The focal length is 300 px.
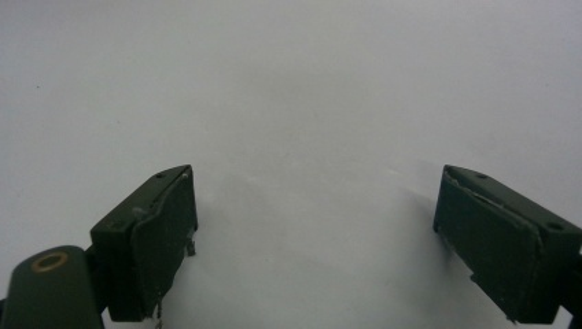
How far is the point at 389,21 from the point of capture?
15.7 cm

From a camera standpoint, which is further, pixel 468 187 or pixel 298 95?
pixel 298 95

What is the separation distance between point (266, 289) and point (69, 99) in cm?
11.9

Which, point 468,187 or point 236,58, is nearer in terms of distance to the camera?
point 468,187

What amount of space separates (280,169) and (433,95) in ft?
0.26

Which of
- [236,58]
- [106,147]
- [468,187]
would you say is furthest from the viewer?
[236,58]

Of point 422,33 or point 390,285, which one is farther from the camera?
point 422,33

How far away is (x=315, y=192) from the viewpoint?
0.372ft

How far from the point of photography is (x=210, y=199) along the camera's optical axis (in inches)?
4.41

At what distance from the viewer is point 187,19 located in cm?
15.6

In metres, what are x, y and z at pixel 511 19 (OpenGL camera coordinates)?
(0.117, 0.077, -0.158)

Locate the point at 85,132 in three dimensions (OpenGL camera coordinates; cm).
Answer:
(-8.6, 1.3, -12.4)

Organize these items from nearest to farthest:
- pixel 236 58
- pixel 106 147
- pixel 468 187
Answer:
pixel 468 187, pixel 106 147, pixel 236 58

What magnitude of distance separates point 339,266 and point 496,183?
0.05 metres

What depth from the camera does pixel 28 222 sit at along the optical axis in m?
0.11

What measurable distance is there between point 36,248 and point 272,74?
0.11 metres

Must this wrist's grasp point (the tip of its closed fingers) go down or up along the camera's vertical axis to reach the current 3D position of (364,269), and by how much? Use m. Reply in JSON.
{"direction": "down", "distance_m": 0.030}

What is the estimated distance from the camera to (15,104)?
130mm

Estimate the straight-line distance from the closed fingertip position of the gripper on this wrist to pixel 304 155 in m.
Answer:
0.01

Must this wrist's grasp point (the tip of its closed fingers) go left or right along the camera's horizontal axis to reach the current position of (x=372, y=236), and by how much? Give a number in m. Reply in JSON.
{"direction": "right", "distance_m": 0.021}

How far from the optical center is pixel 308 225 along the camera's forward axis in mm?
108

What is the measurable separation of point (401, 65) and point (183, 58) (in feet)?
0.34

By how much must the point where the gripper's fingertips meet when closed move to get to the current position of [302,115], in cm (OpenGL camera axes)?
(-0.4, 2.7, -1.7)

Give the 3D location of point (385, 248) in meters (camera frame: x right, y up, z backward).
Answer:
(0.033, -0.030, -0.105)

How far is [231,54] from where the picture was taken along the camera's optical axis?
145mm

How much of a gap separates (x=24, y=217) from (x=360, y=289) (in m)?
0.12

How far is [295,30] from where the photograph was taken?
153mm
